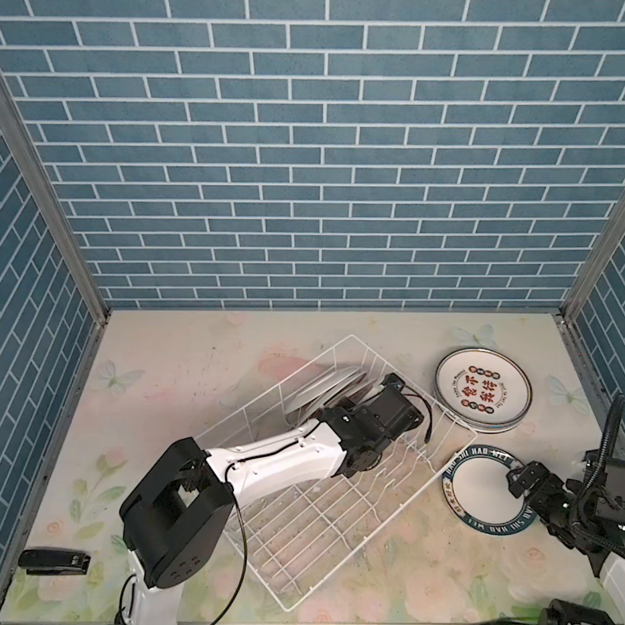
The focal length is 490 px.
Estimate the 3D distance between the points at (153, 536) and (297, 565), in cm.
40.8
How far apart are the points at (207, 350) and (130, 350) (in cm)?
18.4
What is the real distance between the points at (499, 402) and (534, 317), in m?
0.331
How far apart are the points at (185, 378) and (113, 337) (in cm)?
24.0
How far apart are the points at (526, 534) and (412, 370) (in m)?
0.405
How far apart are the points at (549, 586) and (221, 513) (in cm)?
65.4
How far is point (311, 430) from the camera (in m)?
0.593
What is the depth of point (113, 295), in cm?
124.0
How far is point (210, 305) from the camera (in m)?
1.269
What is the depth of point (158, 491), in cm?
50.1
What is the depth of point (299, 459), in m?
0.570
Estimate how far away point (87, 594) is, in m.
0.821
